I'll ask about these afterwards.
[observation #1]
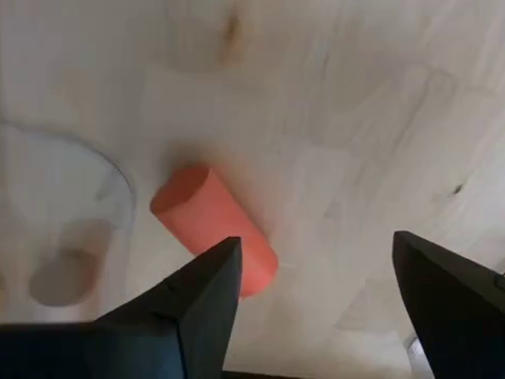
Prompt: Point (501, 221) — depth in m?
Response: By my estimate, point (501, 221) is 0.176 m from the camera.

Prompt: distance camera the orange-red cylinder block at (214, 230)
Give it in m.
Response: The distance between the lens and the orange-red cylinder block at (214, 230) is 0.147 m.

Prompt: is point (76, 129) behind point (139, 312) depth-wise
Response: Yes

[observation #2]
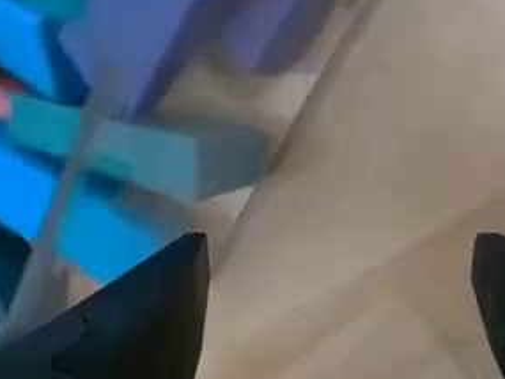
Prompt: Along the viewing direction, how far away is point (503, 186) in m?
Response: The photo places point (503, 186) at a depth of 0.116 m.

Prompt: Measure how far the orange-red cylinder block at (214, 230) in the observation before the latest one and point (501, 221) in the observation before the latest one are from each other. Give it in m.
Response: The orange-red cylinder block at (214, 230) in the observation before the latest one and point (501, 221) in the observation before the latest one sit about 0.157 m from each other.

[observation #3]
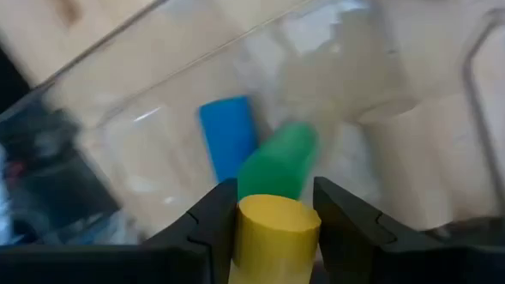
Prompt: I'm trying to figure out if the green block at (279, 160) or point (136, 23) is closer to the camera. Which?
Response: Out of the green block at (279, 160) and point (136, 23), closest to the camera is the green block at (279, 160).

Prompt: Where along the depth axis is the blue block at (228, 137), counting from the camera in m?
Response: The z-distance from the camera to the blue block at (228, 137) is 0.165 m.

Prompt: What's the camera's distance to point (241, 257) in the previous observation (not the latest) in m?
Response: Seen from the camera, point (241, 257) in the previous observation (not the latest) lies at a depth of 0.163 m.

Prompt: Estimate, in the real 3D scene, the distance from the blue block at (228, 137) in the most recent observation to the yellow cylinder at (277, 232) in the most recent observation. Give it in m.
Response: The Euclidean distance from the blue block at (228, 137) in the most recent observation to the yellow cylinder at (277, 232) in the most recent observation measures 0.087 m.

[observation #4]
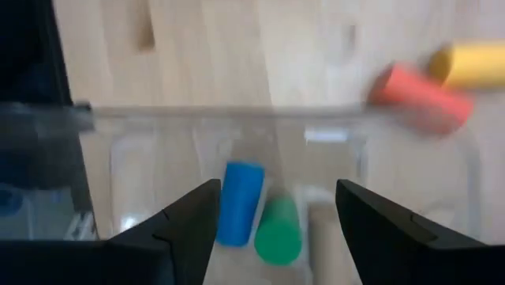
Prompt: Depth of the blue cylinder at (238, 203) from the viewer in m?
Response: The depth of the blue cylinder at (238, 203) is 0.196 m.

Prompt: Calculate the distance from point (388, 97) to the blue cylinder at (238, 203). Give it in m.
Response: Between point (388, 97) and the blue cylinder at (238, 203), the distance is 0.134 m.

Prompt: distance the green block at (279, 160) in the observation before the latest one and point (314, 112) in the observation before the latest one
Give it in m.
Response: A string stretched from the green block at (279, 160) in the observation before the latest one to point (314, 112) in the observation before the latest one would measure 0.056 m.

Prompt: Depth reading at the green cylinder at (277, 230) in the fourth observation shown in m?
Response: Relative to the camera, the green cylinder at (277, 230) in the fourth observation shown sits at a depth of 0.173 m.

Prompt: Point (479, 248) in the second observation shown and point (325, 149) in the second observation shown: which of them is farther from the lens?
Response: Between point (479, 248) in the second observation shown and point (325, 149) in the second observation shown, the object deeper in the scene is point (325, 149) in the second observation shown.

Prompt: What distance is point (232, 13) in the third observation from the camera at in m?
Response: Point (232, 13) in the third observation appears at a camera distance of 0.167 m.

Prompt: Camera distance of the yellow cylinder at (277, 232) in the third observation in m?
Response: The camera is separated from the yellow cylinder at (277, 232) in the third observation by 0.087 m.

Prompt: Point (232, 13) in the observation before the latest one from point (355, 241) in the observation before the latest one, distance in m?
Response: Point (355, 241) in the observation before the latest one lies at a distance from point (232, 13) in the observation before the latest one of about 0.146 m.

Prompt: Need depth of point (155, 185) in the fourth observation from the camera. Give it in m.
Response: Relative to the camera, point (155, 185) in the fourth observation sits at a depth of 0.236 m.

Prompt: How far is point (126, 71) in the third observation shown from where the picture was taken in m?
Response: The photo places point (126, 71) in the third observation shown at a depth of 0.209 m.

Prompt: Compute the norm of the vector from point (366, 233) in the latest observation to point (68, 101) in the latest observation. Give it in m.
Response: The Euclidean distance from point (366, 233) in the latest observation to point (68, 101) in the latest observation measures 0.274 m.

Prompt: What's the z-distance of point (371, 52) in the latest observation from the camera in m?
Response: Point (371, 52) in the latest observation sits 0.206 m from the camera.

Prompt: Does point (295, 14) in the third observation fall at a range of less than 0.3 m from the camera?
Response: Yes

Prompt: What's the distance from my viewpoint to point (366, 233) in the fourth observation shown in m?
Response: Measured from the camera, point (366, 233) in the fourth observation shown is 0.081 m away.

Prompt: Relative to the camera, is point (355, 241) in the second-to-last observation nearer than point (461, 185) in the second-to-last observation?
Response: Yes

